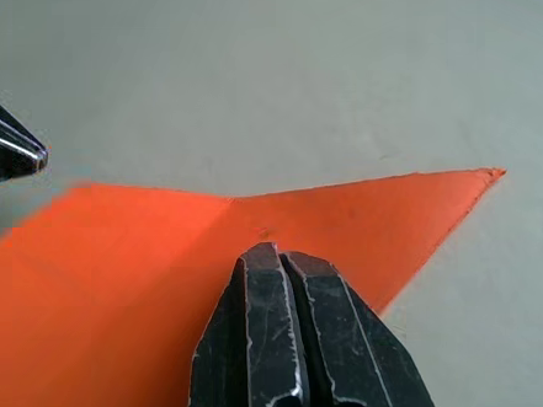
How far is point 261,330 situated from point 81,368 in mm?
50

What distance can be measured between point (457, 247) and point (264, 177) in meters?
0.052

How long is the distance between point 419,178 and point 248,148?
0.158ft

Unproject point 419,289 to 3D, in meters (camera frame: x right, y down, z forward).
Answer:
(0.031, 0.018, 0.104)

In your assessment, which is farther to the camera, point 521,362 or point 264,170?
point 264,170

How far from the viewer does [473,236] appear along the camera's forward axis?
0.110 metres

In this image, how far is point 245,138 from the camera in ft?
0.466

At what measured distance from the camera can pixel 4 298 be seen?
0.110 metres

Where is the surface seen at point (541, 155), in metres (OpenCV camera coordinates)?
(0.066, -0.012, 0.121)

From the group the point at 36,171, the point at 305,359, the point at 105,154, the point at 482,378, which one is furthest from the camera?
the point at 105,154

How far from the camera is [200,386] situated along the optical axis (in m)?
0.062

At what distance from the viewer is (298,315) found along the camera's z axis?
72mm

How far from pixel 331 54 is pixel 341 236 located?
0.072 metres

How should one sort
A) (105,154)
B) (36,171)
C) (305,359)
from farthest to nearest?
(105,154), (36,171), (305,359)

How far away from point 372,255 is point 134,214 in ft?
0.205

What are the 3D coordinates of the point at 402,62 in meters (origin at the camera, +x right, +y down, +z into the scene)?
(0.040, -0.044, 0.151)

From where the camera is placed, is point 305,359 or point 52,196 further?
point 52,196

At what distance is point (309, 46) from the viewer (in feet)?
0.538

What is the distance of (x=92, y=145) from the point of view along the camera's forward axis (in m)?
0.146

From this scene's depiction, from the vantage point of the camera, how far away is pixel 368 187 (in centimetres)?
12.3

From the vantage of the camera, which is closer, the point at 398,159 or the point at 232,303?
the point at 232,303

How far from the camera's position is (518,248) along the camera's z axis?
0.107 meters

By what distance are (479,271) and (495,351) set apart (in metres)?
0.018
